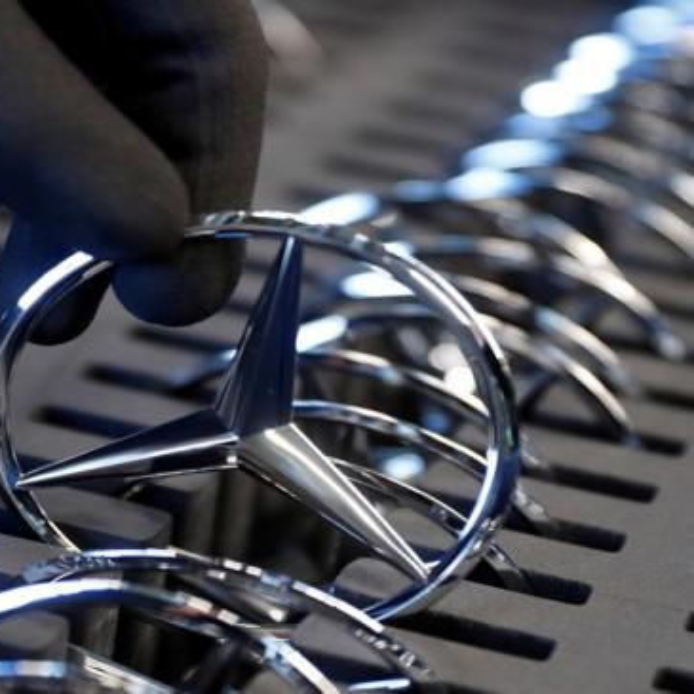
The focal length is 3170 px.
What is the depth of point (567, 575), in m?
0.484
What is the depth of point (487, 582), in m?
0.485
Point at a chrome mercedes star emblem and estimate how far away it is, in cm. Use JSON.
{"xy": [270, 411], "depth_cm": 46.6}
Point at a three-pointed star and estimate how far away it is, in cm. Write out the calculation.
Pixel: (250, 430)
Edge pixels: (21, 476), (424, 563)
Size in the image = √((424 − 21)² + (563 − 476)²) = 412 px
Physical size ≈ 6.0 cm
Depth = focal length × physical size / size in the image = 3170 × 6.0 / 412 = 46.2 cm
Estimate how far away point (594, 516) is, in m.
0.506
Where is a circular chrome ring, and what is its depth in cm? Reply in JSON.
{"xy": [308, 234], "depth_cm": 44.9}
